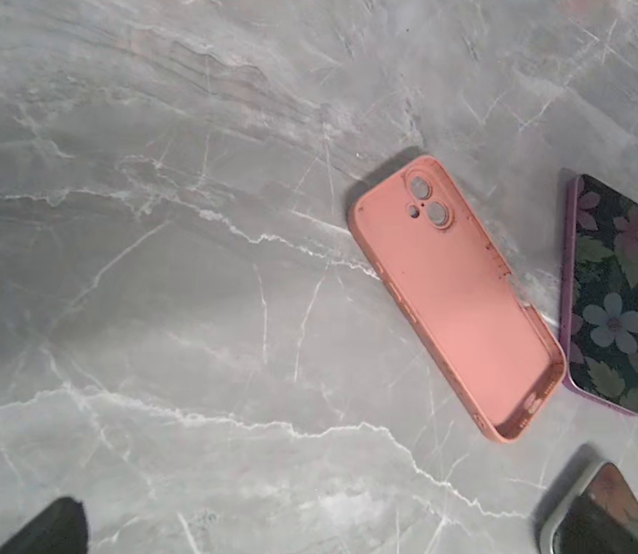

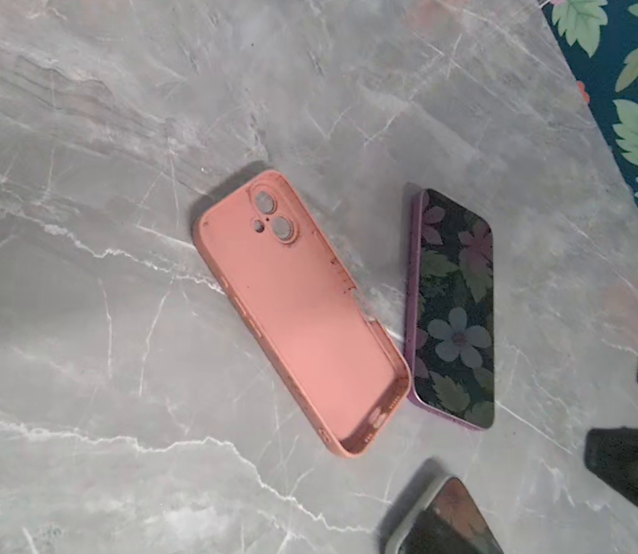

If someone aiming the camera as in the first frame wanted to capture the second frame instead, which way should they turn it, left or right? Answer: Right.
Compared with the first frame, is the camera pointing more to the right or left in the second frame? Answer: Right.
